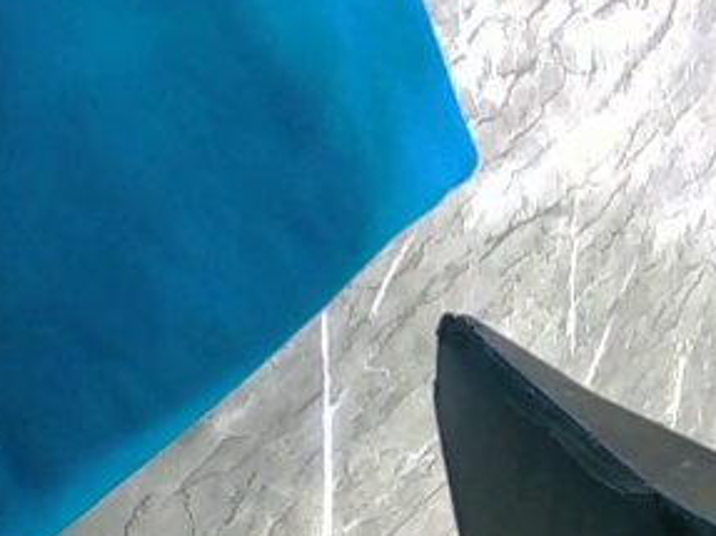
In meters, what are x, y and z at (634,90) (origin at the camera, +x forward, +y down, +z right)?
(0.242, -0.043, 0.065)

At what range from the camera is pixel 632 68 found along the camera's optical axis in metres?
0.239

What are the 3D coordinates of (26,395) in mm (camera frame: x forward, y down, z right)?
(154, 21, -54)

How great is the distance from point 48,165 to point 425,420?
116 millimetres

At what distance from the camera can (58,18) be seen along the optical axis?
14.0cm

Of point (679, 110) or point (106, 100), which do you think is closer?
point (106, 100)

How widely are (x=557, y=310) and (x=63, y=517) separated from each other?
5.22 inches

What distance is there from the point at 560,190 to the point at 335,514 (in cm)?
9.1

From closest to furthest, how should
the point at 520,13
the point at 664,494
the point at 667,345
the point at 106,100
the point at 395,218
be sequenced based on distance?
1. the point at 664,494
2. the point at 106,100
3. the point at 395,218
4. the point at 520,13
5. the point at 667,345

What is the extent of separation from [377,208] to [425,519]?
9.1cm

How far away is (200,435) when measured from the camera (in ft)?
0.620

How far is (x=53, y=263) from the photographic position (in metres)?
0.151

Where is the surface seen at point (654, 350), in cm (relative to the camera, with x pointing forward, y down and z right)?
(28.2, 2.2, 8.0)

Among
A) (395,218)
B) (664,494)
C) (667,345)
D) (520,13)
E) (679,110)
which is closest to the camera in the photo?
(664,494)

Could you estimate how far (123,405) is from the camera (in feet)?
0.542

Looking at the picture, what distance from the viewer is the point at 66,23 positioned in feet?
0.462

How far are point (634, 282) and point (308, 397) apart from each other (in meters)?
0.105

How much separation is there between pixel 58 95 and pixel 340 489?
0.114m

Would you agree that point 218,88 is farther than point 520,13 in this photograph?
No

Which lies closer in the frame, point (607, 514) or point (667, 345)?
point (607, 514)

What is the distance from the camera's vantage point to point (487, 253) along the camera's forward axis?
22.6 cm

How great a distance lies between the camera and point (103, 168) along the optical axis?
151 mm

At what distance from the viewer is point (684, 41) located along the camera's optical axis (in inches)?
9.81
